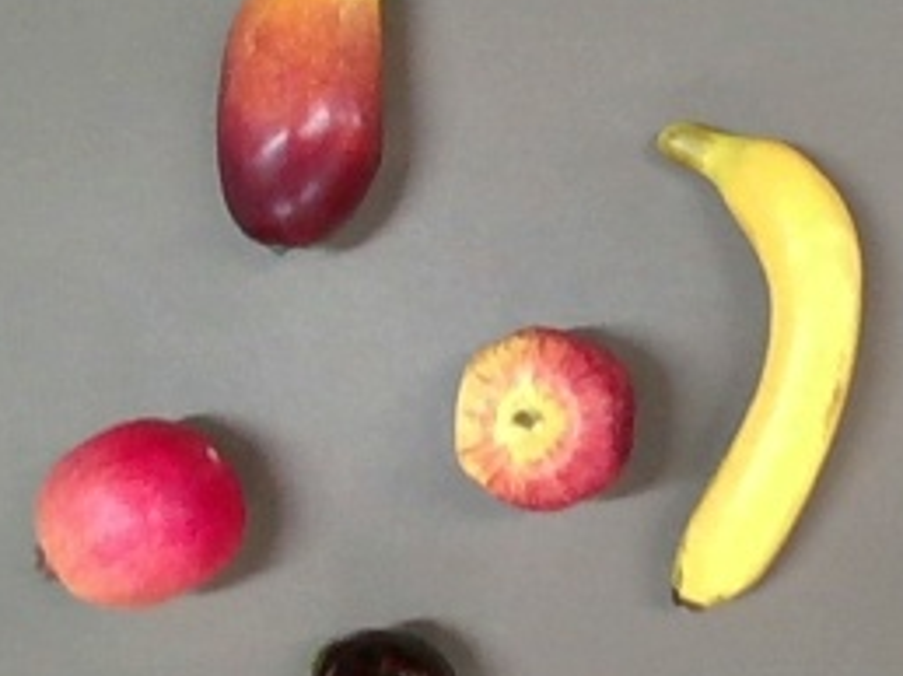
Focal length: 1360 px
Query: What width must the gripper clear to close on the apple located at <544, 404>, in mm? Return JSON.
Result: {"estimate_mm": 65}
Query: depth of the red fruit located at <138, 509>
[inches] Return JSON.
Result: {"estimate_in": 20.8}
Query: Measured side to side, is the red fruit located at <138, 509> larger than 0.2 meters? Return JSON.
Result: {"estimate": false}
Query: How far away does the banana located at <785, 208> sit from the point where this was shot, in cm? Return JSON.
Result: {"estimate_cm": 51.3}
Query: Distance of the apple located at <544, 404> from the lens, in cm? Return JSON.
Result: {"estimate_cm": 50.0}
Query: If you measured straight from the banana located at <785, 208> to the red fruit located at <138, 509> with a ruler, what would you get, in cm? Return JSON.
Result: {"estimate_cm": 27.6}
